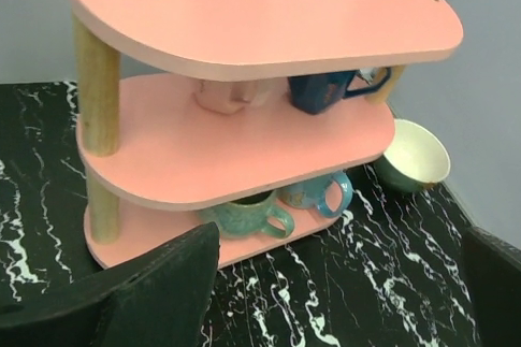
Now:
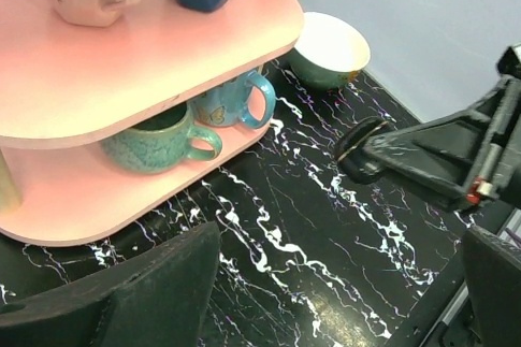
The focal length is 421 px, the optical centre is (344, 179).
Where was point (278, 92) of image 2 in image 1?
[356, 187]
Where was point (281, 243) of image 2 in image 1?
[322, 332]
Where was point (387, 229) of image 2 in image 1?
[427, 345]
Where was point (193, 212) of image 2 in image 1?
[252, 280]
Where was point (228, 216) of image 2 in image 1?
[281, 293]
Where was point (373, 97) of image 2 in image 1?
[444, 208]
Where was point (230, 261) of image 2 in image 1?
[271, 337]
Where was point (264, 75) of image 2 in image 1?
[347, 172]
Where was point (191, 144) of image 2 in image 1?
[268, 221]
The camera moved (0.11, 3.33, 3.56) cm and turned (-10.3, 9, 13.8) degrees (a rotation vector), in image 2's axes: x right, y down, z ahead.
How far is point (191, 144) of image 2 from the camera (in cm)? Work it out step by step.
Match in image 1: (268, 221)
Lens distortion: small
Corrected for the turn = (268, 221) rotated by (10.3, -9, -13.8) degrees = (202, 172)
Disparity in y = 172 - 144 = 28 px
Pixels from centre = 172 - 179 = -7 px
Depth = (focal length * move down - pixels from centre * move ahead) / disparity = (421 * 3.33 - (-7) * 3.56) / 28 = (1401.93 - (-24.92)) / 28 = 1426.85 / 28 = 51.0 cm
